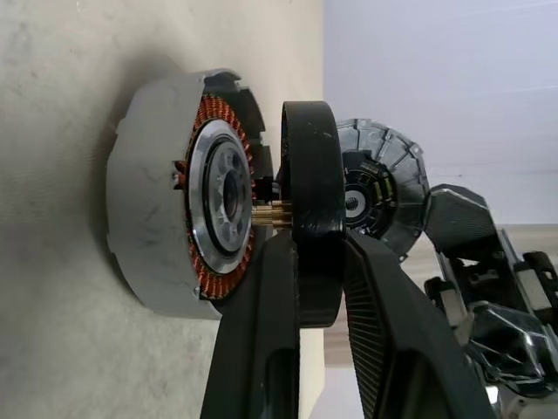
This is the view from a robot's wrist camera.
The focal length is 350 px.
- nearer the camera, the spoked rotor at (309,217) or the surface at (140,58): the spoked rotor at (309,217)
- distant one of the surface at (70,385), the surface at (153,23): the surface at (153,23)
- lens-to-surface at (102,218) distance: 10.3 centimeters
- which nearer the surface at (143,351) vs the motor housing at (153,227): the motor housing at (153,227)
- the surface at (191,200) range from camera: 10.2 centimeters
- the surface at (296,239) depth value: 9.0 centimeters
